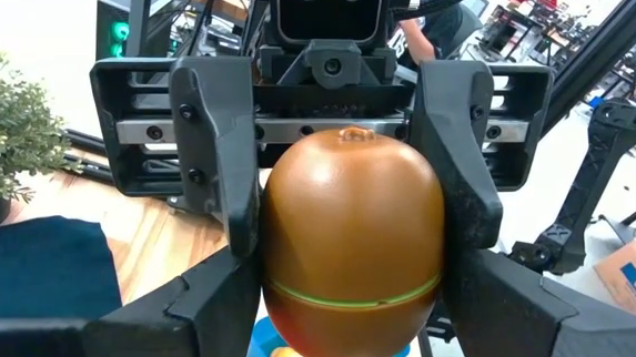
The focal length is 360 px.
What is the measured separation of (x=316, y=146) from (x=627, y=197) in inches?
202.01

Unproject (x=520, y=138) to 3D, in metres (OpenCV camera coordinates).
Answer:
(0.090, -0.018, 0.159)

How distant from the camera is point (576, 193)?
2.027ft

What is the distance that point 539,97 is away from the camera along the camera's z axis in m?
0.156

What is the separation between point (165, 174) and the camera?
163 millimetres

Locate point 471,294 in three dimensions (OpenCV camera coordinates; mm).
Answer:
(37, 28, 84)

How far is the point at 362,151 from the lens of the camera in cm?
9.0

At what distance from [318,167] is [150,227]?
1.651 feet

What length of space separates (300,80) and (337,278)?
0.100m

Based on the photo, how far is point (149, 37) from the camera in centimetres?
164.2

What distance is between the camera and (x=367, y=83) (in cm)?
16.0

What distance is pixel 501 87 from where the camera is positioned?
166 millimetres

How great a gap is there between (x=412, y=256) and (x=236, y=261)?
0.041 meters

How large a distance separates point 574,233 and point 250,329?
720mm

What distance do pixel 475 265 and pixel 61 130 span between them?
0.466m

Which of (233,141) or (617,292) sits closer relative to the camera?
(233,141)

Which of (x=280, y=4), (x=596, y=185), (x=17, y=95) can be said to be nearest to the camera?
(x=280, y=4)

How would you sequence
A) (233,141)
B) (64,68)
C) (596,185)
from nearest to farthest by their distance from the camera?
(233,141)
(596,185)
(64,68)

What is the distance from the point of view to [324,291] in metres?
0.084

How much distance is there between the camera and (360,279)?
83 millimetres

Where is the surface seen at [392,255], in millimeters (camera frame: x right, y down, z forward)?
(17, 18, 83)

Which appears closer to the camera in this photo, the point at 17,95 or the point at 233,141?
the point at 233,141

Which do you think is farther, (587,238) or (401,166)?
(587,238)
